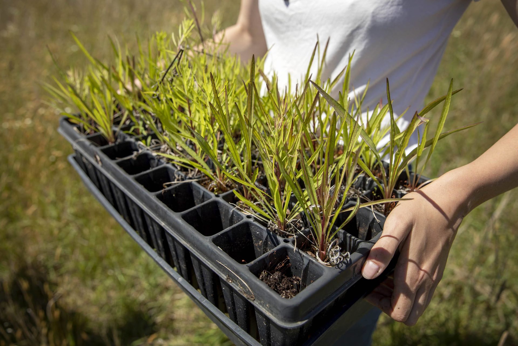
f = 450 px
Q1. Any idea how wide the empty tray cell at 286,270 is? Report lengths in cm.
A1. Something like 4.2 cm.

